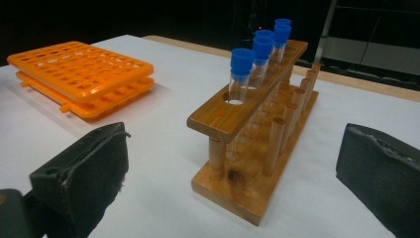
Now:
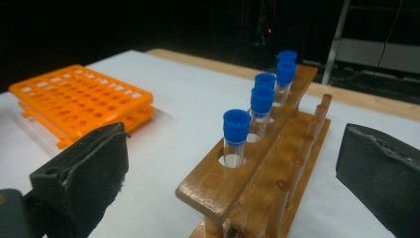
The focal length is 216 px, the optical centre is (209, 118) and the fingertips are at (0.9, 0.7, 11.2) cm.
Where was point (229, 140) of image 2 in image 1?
[235, 73]
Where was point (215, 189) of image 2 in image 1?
[222, 117]
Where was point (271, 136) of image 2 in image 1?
[268, 86]
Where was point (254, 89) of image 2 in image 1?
[256, 38]
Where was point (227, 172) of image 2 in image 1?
[231, 107]
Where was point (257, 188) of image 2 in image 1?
[253, 142]
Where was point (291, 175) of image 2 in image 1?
[286, 116]
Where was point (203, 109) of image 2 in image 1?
[201, 84]
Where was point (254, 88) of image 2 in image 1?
[256, 38]
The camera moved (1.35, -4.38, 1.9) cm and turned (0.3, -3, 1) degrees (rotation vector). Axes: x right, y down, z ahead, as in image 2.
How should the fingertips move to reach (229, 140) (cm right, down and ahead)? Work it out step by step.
Same point in image 1: (235, 73)
Lens distortion: small
With the camera's turn undone = (235, 73) rotated by (-0.3, 3, -1) degrees = (246, 73)
Shift in y = 73 − 140 = -67 px
Pixels from centre = 73 − 118 = -45 px
Depth = (focal length × move down − pixels from centre × move ahead) / shift = (216 × (-4.38) − (-45) × 1.9) / (-67) = (-946.08 − (-85.5)) / (-67) = -860.58 / (-67) = 12.8 cm
Right of the camera = (x − centre x) × depth / focal length = (229 − 209) × 12.8 / 216 = 1.2 cm
Down from the camera = (y − centre y) × depth / focal length = (140 − 118) × 12.8 / 216 = 1.3 cm
From the fingertips = (right, down, depth) − fingertips = (1.2, 1.3, 12.8) − (0.9, 0.7, 11.2) = (0.3, 0.6, 1.6) cm
Would closing now pinch that exact spot? maybe
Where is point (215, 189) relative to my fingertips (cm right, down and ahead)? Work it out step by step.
Same point in image 1: (222, 117)
Lens distortion: small
With the camera's turn undone = (222, 117) rotated by (-0.3, 3, -1) degrees = (233, 118)
Shift in y = 118 − 189 = -71 px
Pixels from centre = 118 − 118 = 0 px
Depth = (focal length × move down − pixels from centre × move ahead) / shift = (216 × (-4.38) − 0 × 1.9) / (-71) = (-946.08 − 0) / (-71) = -946.08 / (-71) = 13.3 cm
Right of the camera = (x − centre x) × depth / focal length = (215 − 209) × 13.3 / 216 = 0.4 cm
Down from the camera = (y − centre y) × depth / focal length = (189 − 118) × 13.3 / 216 = 4.4 cm
From the fingertips = (right, down, depth) − fingertips = (0.4, 4.4, 13.3) − (0.9, 0.7, 11.2) = (-0.5, 3.7, 2.1) cm
Would closing now pinch that exact spot? no
